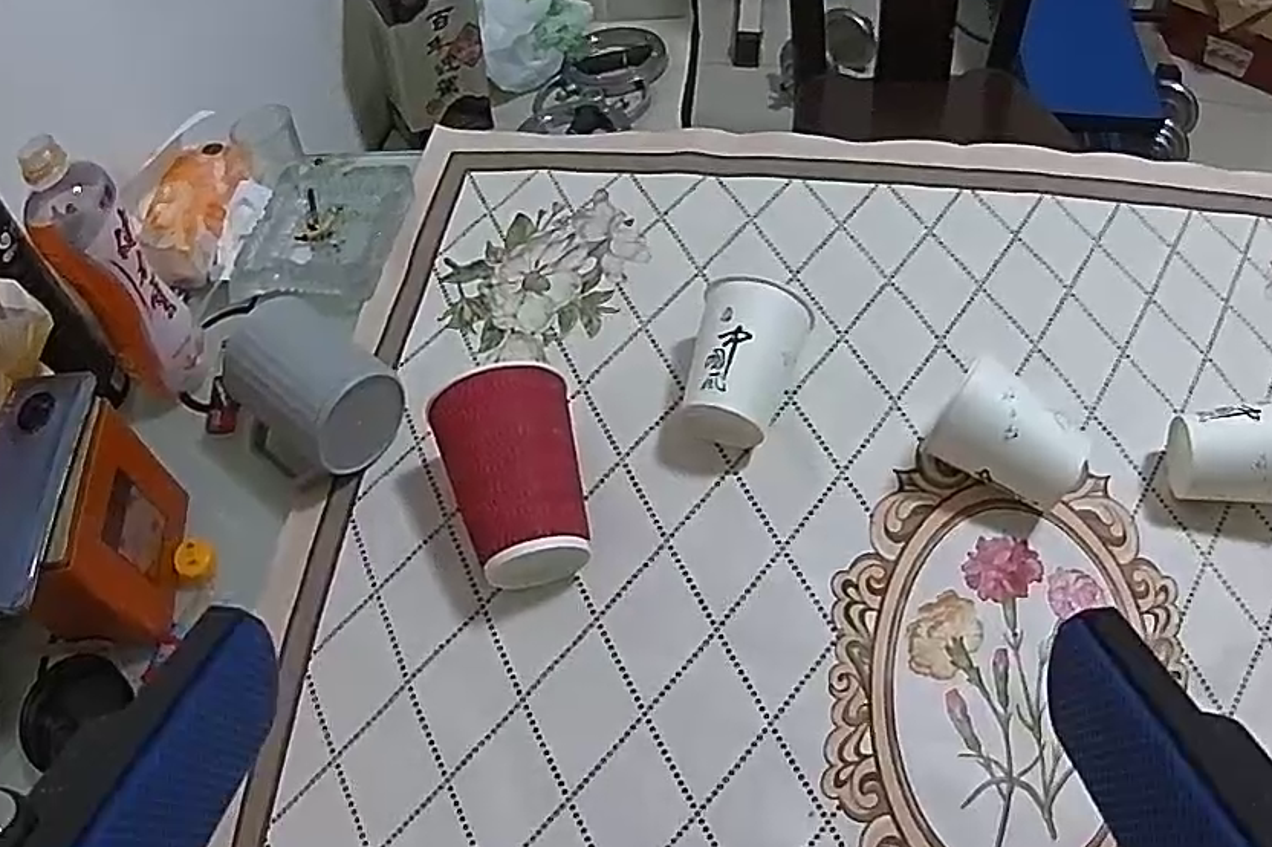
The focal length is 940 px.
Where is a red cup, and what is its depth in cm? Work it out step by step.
Pixel: (509, 473)
Edge pixels: (490, 366), (529, 589)
Span in the image = √((529 - 490)² + (589 - 366)²) = 226 px
Physical span ≈ 12.8 cm
Depth = focal length · physical span / span in the image = 940 · 12.8 / 226 = 53.2 cm
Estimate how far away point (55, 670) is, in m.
0.49
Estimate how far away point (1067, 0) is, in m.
1.71
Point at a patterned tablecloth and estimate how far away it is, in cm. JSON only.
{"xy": [650, 771], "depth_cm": 46.2}
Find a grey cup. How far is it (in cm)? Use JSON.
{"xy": [314, 392], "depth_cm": 54.1}
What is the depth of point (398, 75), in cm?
114.2
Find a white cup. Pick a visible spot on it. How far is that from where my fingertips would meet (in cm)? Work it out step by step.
Where the fingertips would meet: pixel (655, 579), depth ≈ 13.1 cm
White cup: pixel (737, 369), depth ≈ 55.3 cm
Forward = object depth - fingertip depth = 55.3 - 13.1 = 42.2 cm
Right of the fingertips ≈ 4.8 cm
Down from the fingertips ≈ -1.5 cm
Total distance = √(forward² + right² + down²) = √(42.2² + 4.8² + (-1.5)²) = 42.5 cm
